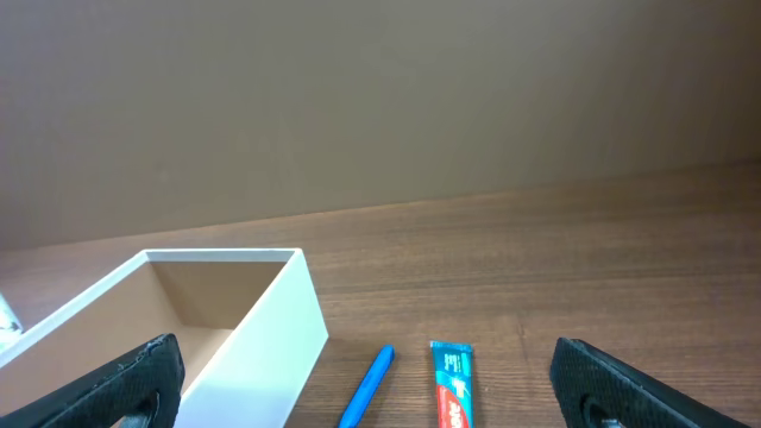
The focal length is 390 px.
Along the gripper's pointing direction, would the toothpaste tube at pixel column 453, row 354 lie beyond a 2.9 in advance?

yes

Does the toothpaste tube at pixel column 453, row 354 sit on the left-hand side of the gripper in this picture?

no

